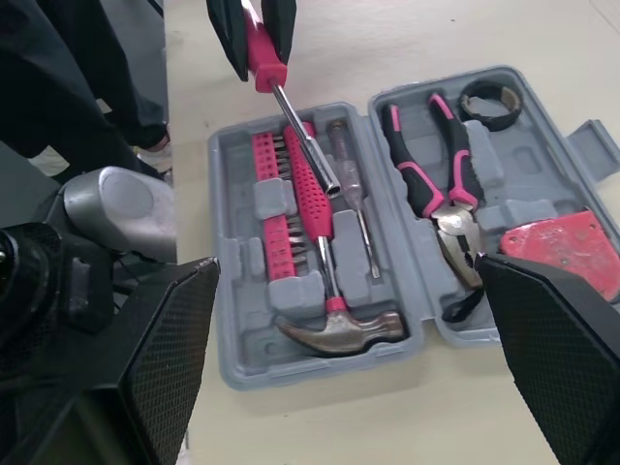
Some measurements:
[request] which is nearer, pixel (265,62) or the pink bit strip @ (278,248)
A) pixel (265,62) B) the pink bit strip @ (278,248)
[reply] A
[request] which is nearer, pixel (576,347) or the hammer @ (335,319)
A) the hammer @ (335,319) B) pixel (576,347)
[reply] B
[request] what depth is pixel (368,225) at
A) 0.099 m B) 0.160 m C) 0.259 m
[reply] C
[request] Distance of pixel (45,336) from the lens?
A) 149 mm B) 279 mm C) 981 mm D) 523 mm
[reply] B
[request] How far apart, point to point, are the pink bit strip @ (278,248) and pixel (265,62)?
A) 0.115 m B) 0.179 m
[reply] A
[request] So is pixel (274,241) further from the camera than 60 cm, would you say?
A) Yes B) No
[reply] B
